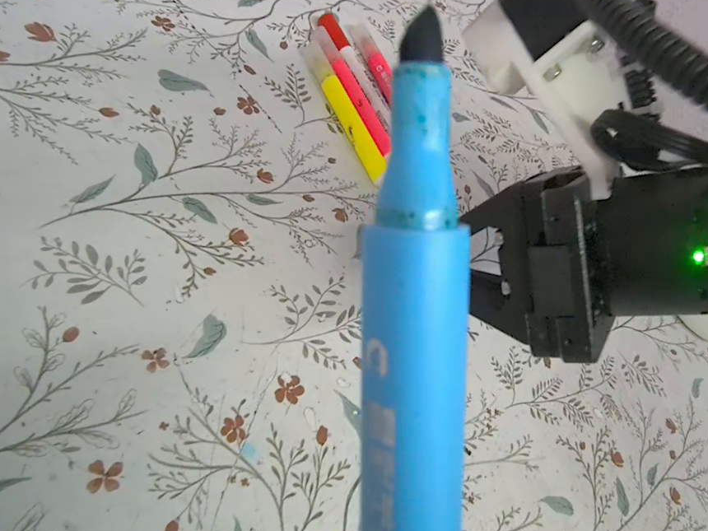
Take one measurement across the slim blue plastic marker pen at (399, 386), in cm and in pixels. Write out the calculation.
Physical span ≈ 1.3 cm
Opposite edges: (362, 386), (464, 386)
Span in pixels = 464 − 362 = 102 px
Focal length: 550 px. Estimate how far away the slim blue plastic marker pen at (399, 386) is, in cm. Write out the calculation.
Depth = focal length × physical span / span in pixels = 550 × 1.3 / 102 = 7.0 cm
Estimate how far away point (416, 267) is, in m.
0.066
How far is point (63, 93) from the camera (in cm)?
32.5
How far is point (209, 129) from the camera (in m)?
0.367
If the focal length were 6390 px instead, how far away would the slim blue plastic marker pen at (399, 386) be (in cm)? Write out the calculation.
Depth = focal length × physical span / span in pixels = 6390 × 1.3 / 102 = 81.4 cm
